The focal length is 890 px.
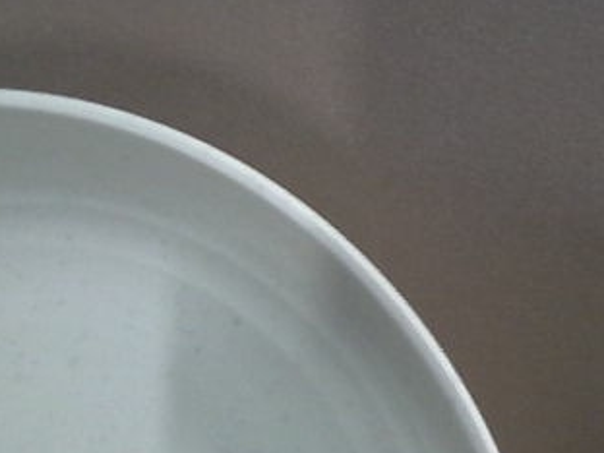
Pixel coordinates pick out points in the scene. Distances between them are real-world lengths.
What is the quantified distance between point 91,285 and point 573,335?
0.092 meters

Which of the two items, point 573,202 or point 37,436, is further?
point 37,436

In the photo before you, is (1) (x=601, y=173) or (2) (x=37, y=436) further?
(2) (x=37, y=436)

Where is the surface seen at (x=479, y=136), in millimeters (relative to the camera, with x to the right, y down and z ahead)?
(33, -17, 166)

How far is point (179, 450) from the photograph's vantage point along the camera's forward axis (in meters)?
0.179

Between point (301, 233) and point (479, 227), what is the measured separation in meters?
0.033

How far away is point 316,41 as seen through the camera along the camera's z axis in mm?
173

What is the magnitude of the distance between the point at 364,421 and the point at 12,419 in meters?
0.069

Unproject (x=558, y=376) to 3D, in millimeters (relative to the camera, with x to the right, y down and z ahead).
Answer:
(48, 28, 164)

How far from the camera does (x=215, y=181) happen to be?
0.551ft

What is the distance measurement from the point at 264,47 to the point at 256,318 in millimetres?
52

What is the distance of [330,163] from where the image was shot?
0.173 metres

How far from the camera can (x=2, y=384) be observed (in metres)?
0.185

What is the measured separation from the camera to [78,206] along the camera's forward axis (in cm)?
17.6

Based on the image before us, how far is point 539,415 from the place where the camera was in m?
0.165

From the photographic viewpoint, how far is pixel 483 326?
16.7cm

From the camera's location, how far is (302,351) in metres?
0.171

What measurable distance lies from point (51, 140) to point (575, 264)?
9.9 cm

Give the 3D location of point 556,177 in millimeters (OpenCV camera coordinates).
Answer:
(47, -9, 163)

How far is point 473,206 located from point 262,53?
1.99 inches
